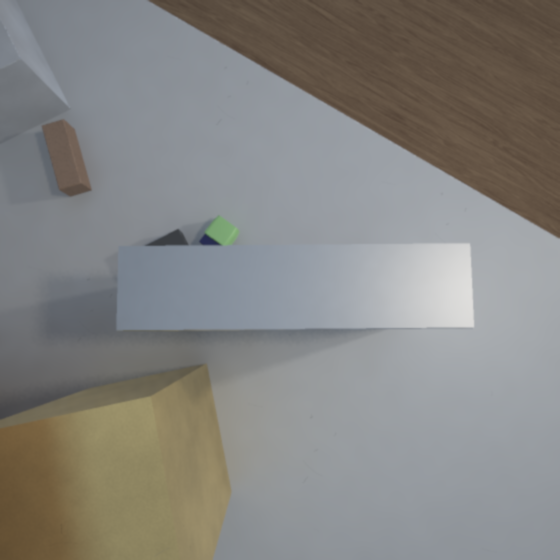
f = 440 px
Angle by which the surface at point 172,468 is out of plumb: 0 degrees
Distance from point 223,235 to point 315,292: 15 cm
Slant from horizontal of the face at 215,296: 0 degrees
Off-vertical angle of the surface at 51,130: 90 degrees
